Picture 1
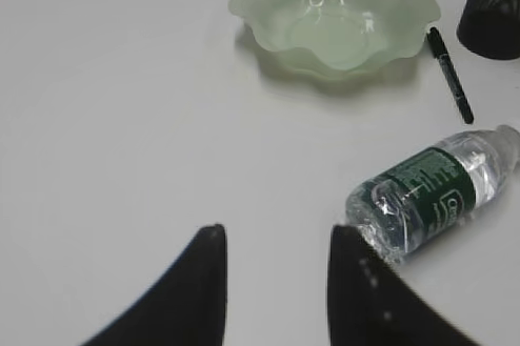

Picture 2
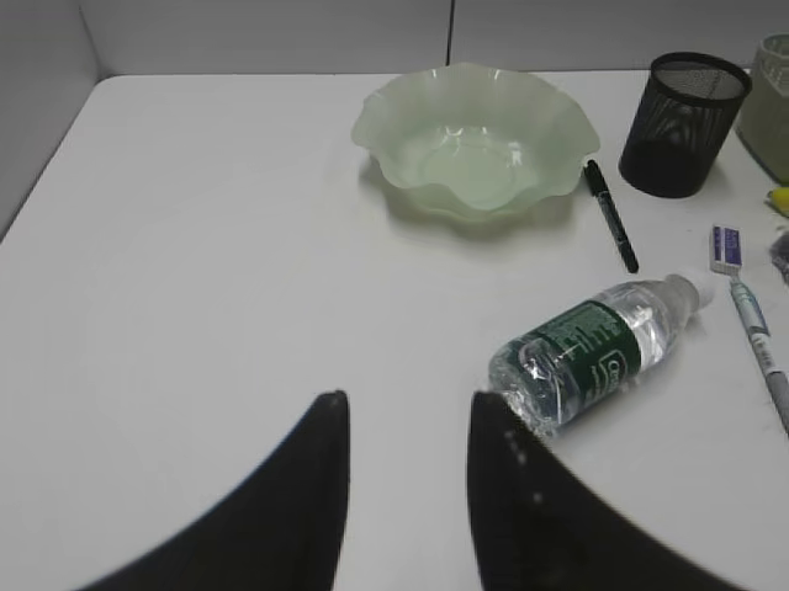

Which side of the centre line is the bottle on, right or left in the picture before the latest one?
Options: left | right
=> right
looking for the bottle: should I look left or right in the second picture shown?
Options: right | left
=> right
